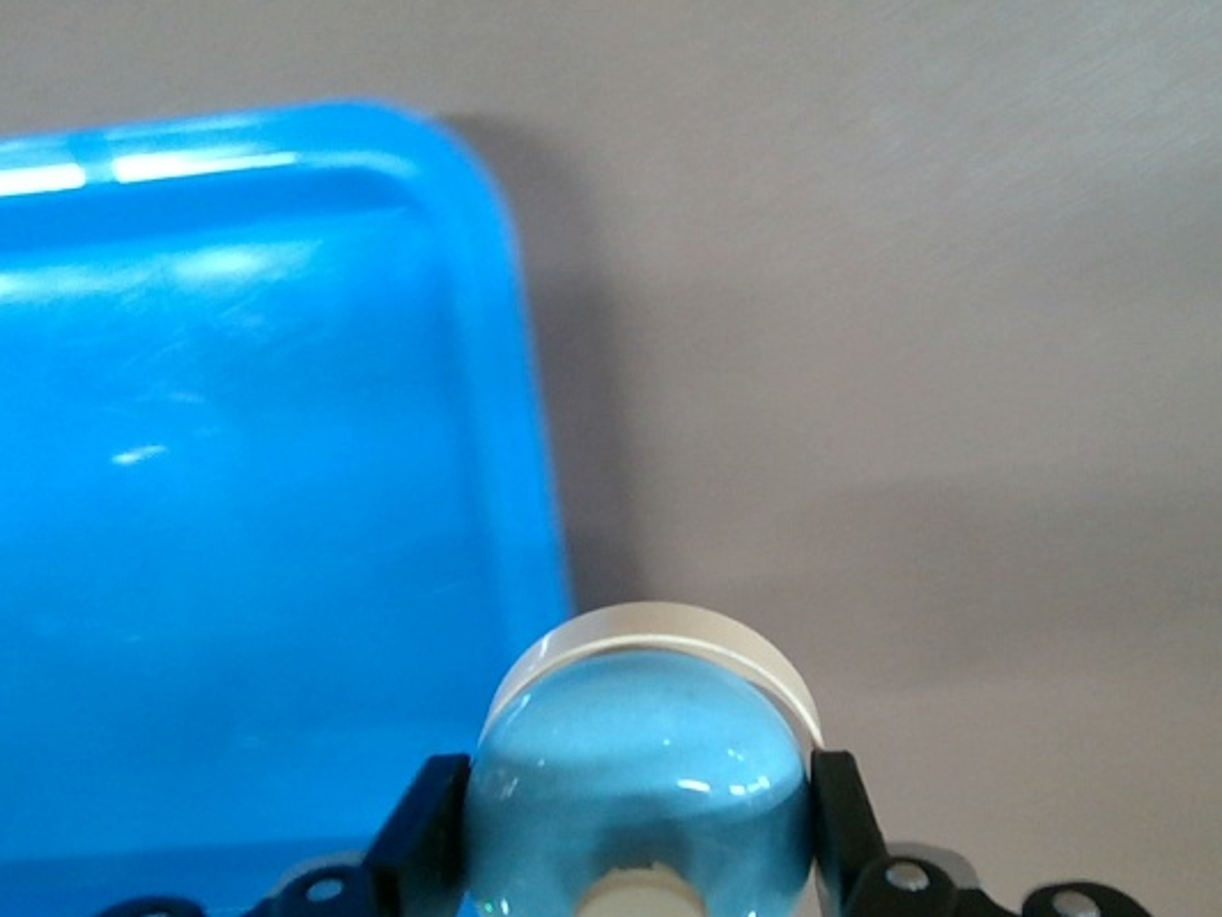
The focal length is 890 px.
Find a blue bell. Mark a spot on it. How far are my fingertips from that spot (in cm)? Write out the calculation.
Where the fingertips would meet: at (637, 791), depth ~ 16.4 cm
Blue bell: at (639, 821), depth ~ 12.8 cm
Ahead = object depth - fingertip depth = 12.8 - 16.4 = -3.6 cm
Right of the fingertips ~ 0.3 cm
Down from the fingertips ~ -0.8 cm
Distance = sqrt(ahead**2 + right**2 + down**2) = sqrt((-3.6)**2 + 0.3**2 + (-0.8)**2) = 3.7 cm
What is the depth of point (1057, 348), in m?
0.242
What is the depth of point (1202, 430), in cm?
24.7
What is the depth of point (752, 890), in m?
0.132
